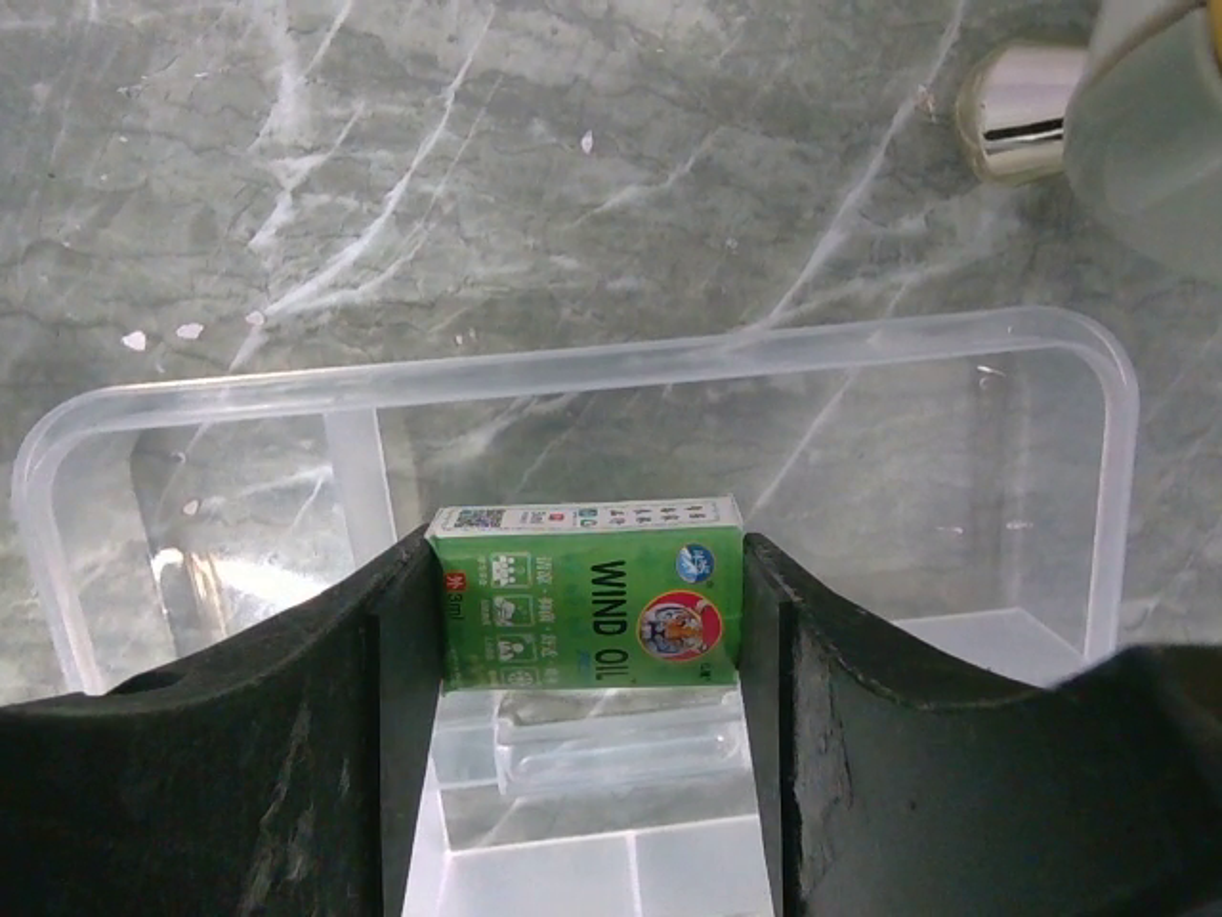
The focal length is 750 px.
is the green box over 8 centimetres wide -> No
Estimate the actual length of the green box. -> 5.2 centimetres
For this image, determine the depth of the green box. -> 13.1 centimetres
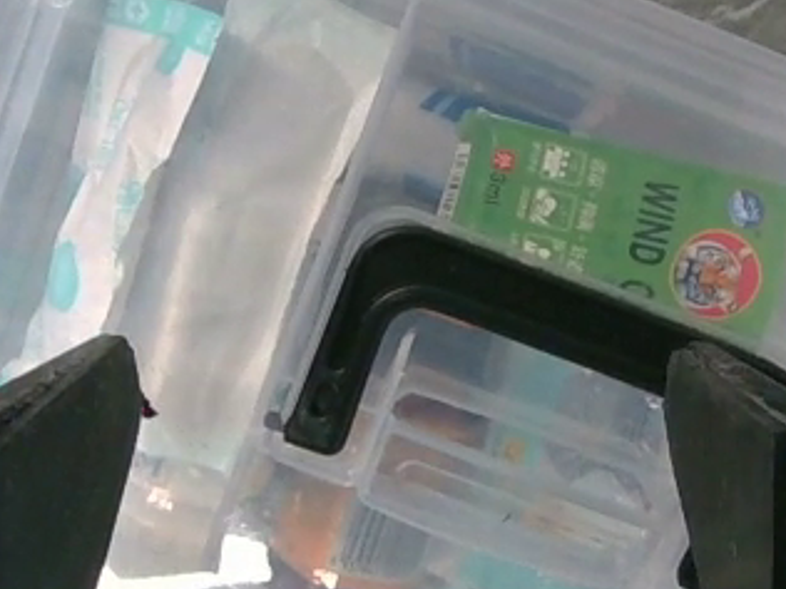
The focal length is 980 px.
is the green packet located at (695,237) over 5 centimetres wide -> No
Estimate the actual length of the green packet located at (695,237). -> 5.7 centimetres
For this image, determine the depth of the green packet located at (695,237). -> 16.1 centimetres
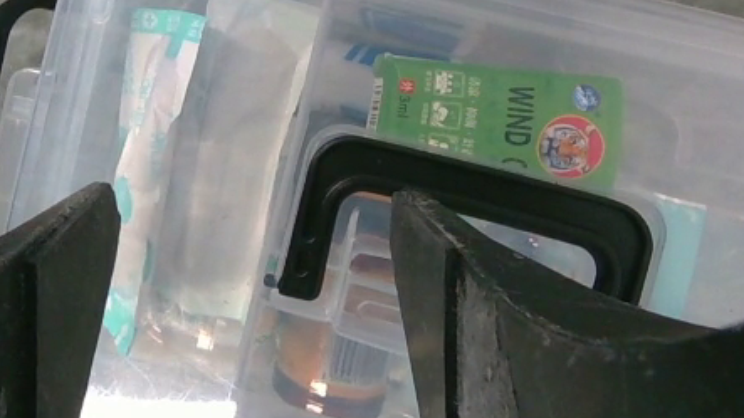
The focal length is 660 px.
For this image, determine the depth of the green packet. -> 15.2 centimetres
